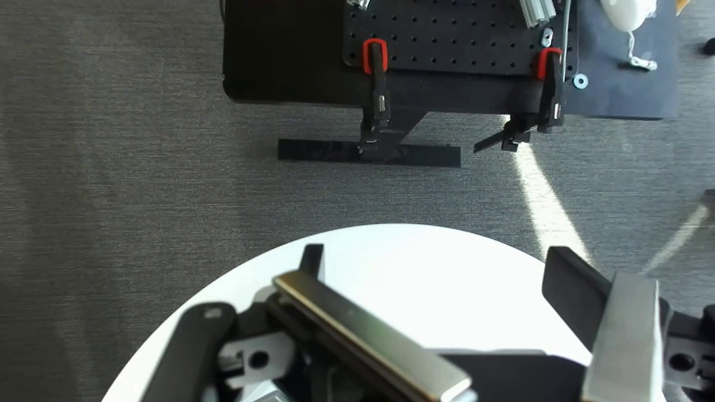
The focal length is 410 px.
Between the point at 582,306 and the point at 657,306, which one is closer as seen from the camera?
the point at 657,306

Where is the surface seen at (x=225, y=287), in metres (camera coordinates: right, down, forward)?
(-0.206, 0.131, 0.636)

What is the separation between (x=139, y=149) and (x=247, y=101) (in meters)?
1.038

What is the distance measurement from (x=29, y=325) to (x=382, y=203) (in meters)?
1.197

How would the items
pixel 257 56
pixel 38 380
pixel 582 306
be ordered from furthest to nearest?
pixel 38 380 > pixel 257 56 > pixel 582 306

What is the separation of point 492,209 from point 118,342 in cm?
131.1

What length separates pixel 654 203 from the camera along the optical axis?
1475 millimetres

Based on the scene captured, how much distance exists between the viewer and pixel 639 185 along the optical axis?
1.474 m

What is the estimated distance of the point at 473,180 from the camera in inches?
56.02

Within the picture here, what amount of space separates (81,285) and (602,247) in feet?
5.784

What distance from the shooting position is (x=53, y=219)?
1327 mm

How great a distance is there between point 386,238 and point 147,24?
1234 mm

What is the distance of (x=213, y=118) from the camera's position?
54.02 inches

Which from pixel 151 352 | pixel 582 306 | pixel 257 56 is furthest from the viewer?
pixel 151 352

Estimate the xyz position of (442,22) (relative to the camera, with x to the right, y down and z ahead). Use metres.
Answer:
(0.104, -0.225, 0.509)

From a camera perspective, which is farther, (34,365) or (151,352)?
(34,365)

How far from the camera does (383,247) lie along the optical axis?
0.657 m

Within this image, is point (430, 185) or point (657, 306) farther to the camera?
point (430, 185)

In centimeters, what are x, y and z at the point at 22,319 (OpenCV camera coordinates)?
(-107.3, 37.0, 130.7)

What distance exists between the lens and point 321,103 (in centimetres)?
50.2

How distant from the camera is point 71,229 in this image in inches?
52.33

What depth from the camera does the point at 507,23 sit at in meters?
0.516

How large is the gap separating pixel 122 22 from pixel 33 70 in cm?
32.5
